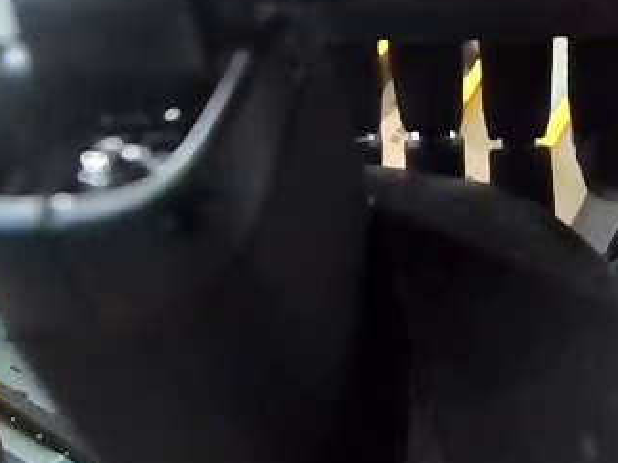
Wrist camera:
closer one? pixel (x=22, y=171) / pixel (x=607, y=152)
Pixel (x=22, y=171)
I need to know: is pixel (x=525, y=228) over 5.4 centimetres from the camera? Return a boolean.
True
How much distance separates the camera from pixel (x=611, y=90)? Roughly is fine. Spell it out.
Ten centimetres
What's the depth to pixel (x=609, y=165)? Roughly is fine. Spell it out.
Ten centimetres
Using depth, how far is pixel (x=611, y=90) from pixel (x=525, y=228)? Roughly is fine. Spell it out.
Five centimetres
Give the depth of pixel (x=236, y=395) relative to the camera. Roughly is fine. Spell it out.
Six centimetres
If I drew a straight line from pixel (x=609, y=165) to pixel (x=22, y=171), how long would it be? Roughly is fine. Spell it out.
Ten centimetres
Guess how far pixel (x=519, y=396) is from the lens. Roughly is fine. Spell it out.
Five centimetres
